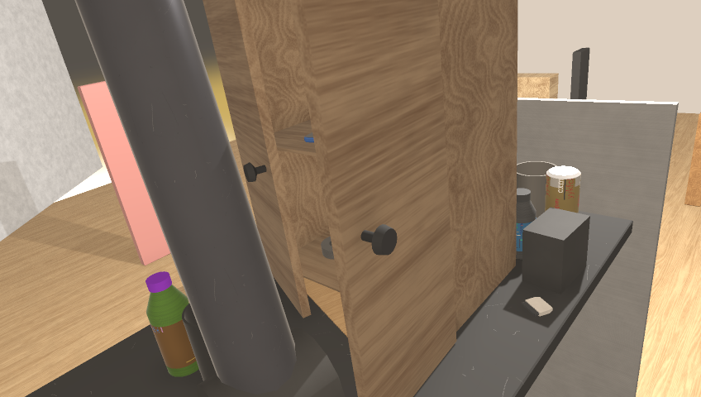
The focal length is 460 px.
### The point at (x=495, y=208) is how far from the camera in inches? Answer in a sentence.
The point at (x=495, y=208) lies at roughly 26 in from the camera.

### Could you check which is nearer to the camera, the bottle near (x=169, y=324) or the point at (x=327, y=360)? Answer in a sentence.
Of the point at (x=327, y=360) and the bottle near (x=169, y=324), the one nearer the lens is the point at (x=327, y=360).

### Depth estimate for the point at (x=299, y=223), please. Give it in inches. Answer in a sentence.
The point at (x=299, y=223) lies at roughly 36 in from the camera.

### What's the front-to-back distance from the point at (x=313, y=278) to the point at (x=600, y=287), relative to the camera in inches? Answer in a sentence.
Behind the point at (x=313, y=278), at a greater camera distance, sits the point at (x=600, y=287), by 15 in.

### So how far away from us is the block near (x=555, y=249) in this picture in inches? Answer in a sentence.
The camera is separated from the block near (x=555, y=249) by 26 in.

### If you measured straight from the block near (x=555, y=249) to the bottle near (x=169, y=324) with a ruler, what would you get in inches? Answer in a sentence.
As the crow flies, the block near (x=555, y=249) to the bottle near (x=169, y=324) is 21 in.

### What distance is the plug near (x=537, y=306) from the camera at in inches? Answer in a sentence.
From the lens, the plug near (x=537, y=306) is about 26 in away.

